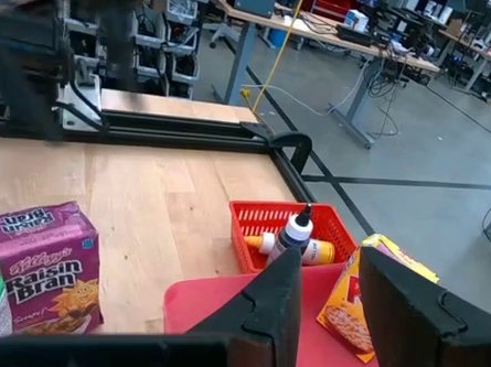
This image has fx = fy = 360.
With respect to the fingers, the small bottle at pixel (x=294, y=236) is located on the left.
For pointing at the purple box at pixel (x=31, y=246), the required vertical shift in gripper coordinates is down.
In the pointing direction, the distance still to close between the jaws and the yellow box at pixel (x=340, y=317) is 22.0 cm.
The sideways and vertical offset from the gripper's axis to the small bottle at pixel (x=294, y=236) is 1.1 cm to the left and 11.4 cm down.
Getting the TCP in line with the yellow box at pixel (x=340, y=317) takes 3.9 cm to the right and 19.8 cm down.
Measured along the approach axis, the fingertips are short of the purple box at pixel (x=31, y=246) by 10.8 cm.
